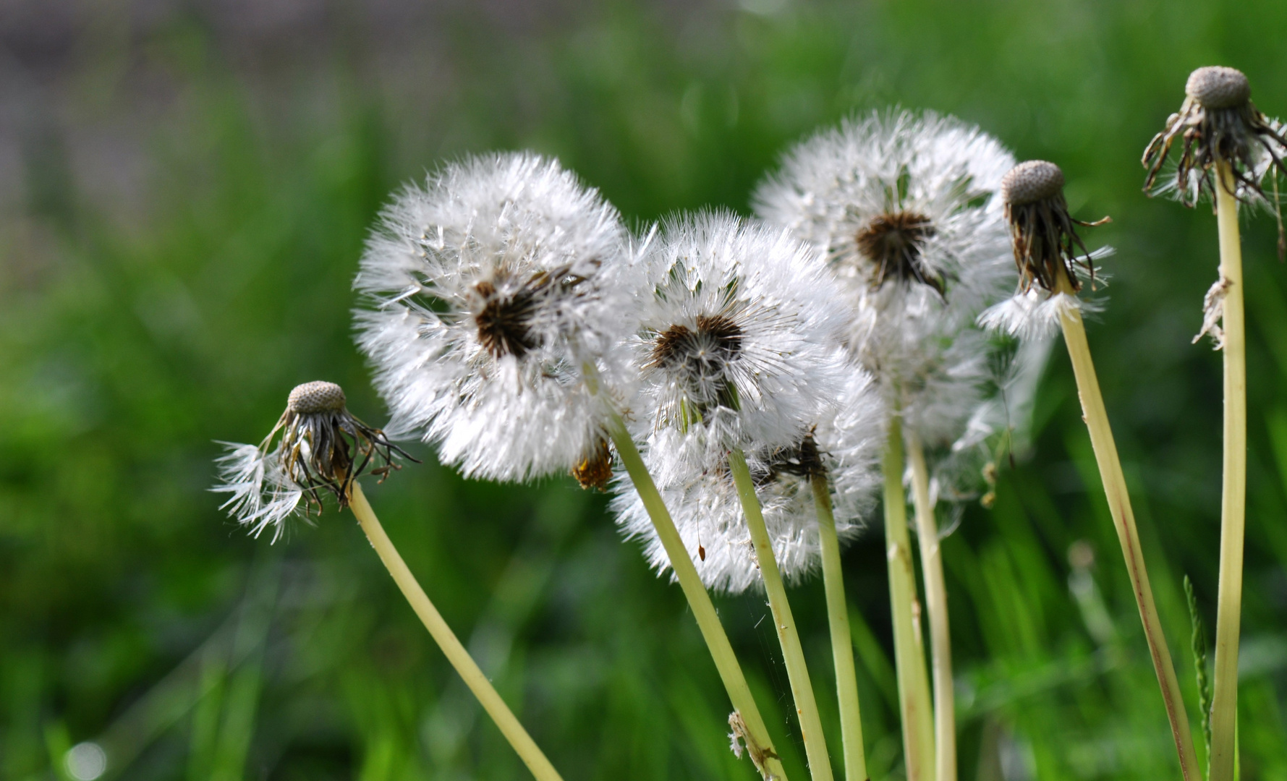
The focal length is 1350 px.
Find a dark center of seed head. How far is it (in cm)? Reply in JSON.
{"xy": [698, 343], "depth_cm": 19.4}
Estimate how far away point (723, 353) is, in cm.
19.6
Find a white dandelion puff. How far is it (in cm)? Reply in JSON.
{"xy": [498, 315], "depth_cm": 18.3}
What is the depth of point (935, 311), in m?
0.235
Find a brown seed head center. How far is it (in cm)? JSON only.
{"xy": [898, 249], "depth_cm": 23.6}
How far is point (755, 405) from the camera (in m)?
0.192
